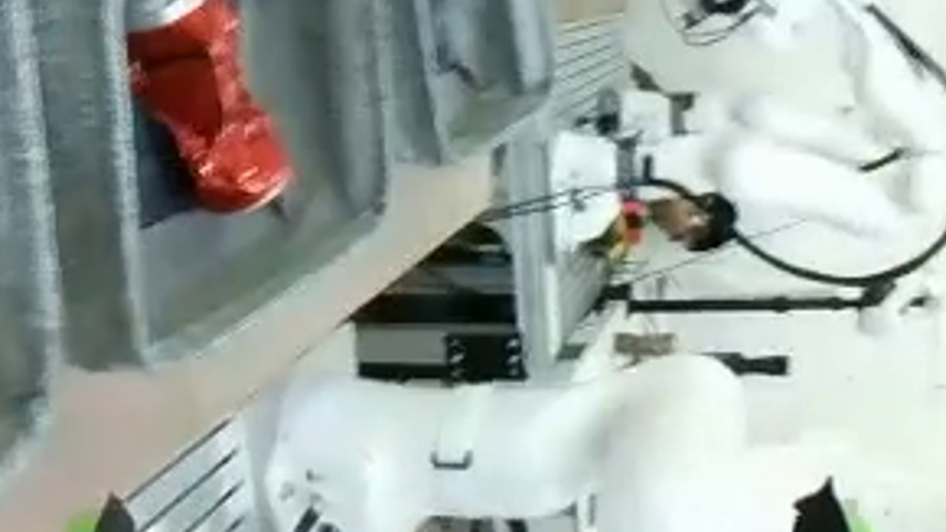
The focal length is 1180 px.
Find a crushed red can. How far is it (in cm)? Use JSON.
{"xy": [174, 4], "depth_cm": 52.0}
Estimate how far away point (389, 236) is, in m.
0.91
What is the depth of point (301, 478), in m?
1.00
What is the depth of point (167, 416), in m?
0.60
